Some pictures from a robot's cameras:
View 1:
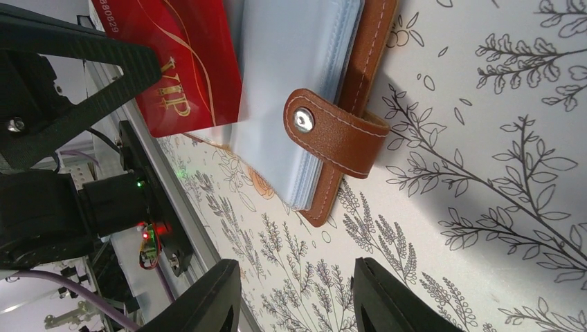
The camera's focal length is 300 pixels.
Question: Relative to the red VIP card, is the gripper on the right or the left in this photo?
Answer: right

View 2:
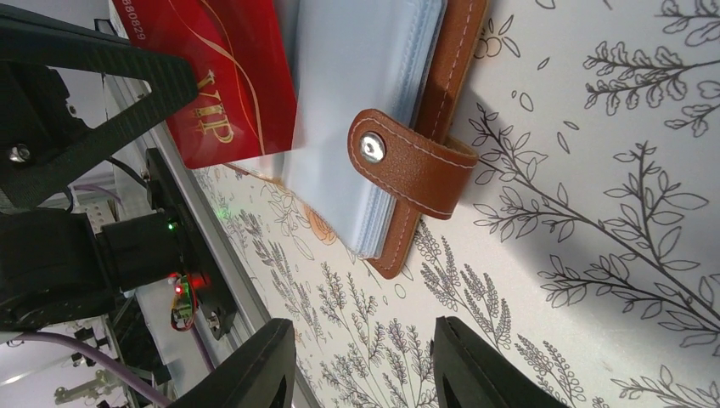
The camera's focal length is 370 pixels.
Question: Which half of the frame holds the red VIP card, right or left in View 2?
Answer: left

